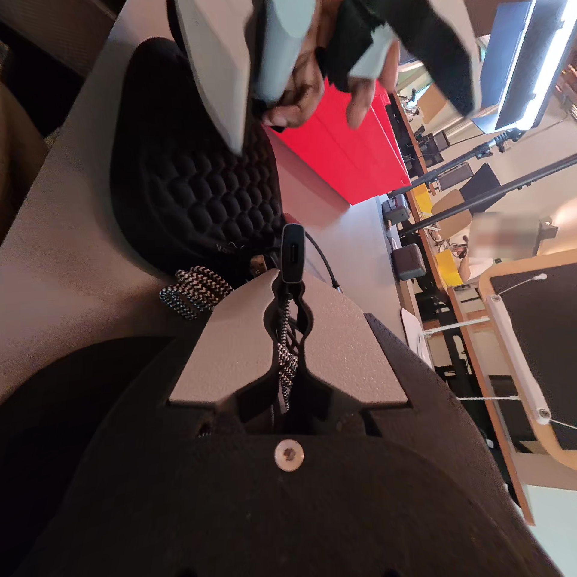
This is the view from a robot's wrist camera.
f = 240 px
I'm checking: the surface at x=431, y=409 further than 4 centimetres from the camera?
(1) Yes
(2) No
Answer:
1
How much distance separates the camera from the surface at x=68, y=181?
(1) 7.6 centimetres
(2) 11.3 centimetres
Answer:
2
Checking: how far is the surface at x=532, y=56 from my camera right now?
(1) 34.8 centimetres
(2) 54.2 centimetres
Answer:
2
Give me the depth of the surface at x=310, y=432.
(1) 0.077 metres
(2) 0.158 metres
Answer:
2
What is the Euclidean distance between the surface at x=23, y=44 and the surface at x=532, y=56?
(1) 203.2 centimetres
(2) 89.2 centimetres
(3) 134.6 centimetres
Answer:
2
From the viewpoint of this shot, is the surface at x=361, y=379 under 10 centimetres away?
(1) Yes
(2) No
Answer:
1
